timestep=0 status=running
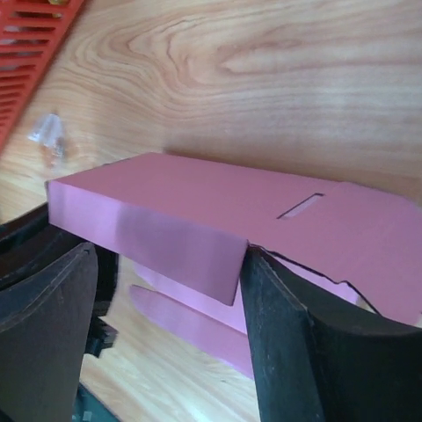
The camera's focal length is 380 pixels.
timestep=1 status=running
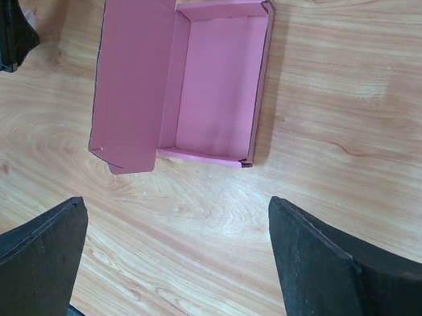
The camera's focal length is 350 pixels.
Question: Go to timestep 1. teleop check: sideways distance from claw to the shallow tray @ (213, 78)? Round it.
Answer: Right 4 centimeters

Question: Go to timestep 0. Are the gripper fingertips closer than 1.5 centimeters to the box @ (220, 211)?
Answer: No

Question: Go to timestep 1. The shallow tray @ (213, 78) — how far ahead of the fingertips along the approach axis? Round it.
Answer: 17 centimeters

